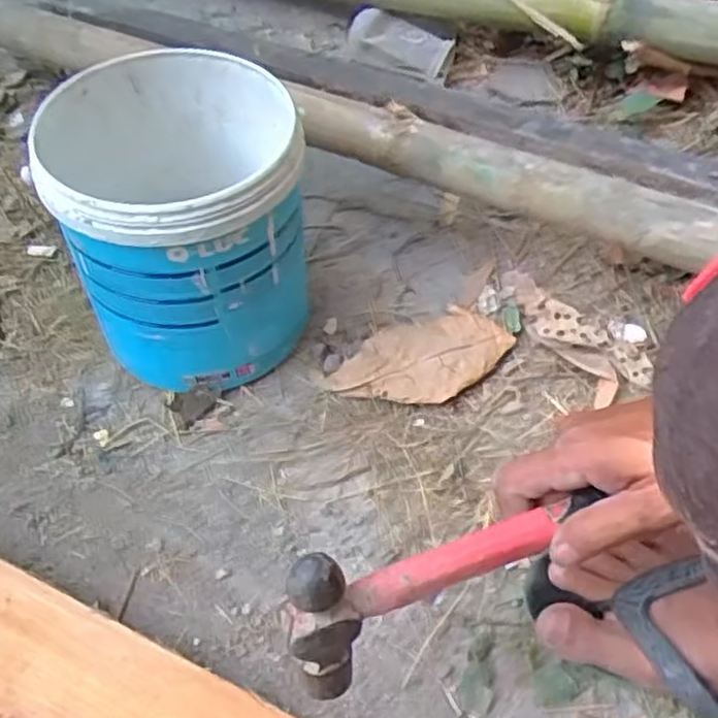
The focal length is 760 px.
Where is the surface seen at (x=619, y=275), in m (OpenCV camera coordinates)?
(0.222, -0.071, 0.647)

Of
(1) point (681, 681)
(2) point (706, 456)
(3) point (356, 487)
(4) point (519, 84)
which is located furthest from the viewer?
(4) point (519, 84)

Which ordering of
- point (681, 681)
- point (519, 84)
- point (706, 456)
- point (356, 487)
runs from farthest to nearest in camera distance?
point (519, 84) → point (356, 487) → point (681, 681) → point (706, 456)

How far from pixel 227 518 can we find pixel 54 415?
16.0cm

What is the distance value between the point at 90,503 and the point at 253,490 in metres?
0.115

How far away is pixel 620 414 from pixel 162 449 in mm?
331

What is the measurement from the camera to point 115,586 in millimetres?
506

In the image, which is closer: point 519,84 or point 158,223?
point 158,223

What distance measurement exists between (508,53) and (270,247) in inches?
19.01

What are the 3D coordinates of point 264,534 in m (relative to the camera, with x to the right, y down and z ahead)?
(-0.065, 0.122, 0.527)

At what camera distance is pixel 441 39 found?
2.602ft

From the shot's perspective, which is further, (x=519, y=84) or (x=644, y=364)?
(x=519, y=84)

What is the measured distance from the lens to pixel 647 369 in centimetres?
57.6

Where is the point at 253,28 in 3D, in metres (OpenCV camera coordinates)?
(-0.116, -0.362, 0.832)

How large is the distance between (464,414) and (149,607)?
0.856ft

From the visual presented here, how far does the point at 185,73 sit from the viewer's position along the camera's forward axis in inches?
21.18

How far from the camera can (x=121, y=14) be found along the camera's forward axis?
0.766 metres

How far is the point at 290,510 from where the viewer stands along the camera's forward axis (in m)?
0.537

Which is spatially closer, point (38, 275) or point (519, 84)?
point (38, 275)

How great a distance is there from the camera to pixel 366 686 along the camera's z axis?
1.544ft

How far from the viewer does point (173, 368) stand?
55.8cm

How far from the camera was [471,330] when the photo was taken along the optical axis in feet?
1.997

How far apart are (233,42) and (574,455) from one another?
0.556 m
